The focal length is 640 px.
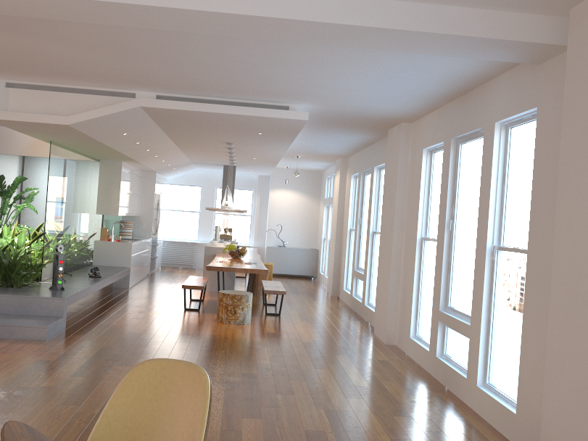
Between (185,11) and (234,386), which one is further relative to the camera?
(234,386)

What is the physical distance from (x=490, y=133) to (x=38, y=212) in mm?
9399

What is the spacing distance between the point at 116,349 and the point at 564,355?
4428mm

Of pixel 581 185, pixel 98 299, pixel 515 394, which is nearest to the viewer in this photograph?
pixel 581 185

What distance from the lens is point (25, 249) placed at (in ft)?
27.3

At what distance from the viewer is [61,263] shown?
26.0 ft

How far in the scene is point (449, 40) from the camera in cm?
402

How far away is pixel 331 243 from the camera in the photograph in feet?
42.7

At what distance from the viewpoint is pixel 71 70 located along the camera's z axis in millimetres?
6132

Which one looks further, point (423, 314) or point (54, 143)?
point (54, 143)

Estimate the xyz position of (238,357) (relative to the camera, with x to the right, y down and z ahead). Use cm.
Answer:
(-56, 139, 652)

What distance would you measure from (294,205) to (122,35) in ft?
38.6

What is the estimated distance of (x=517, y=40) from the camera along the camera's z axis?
393cm

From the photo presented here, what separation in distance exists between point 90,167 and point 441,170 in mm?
6675

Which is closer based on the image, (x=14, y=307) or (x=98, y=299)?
(x=14, y=307)

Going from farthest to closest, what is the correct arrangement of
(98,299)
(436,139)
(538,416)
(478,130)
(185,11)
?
(98,299) → (436,139) → (478,130) → (538,416) → (185,11)

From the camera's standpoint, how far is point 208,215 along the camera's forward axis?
55.0 ft

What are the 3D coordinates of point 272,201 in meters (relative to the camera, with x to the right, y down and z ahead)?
(-0.53, -0.49, 16.34)

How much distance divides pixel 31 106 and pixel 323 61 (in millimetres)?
3524

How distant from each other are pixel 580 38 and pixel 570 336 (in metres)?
1.69

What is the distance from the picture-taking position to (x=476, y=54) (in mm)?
4284

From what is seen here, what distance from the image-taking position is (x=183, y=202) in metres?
16.8

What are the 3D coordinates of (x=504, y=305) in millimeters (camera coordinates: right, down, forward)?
(1618, 648, 4931)
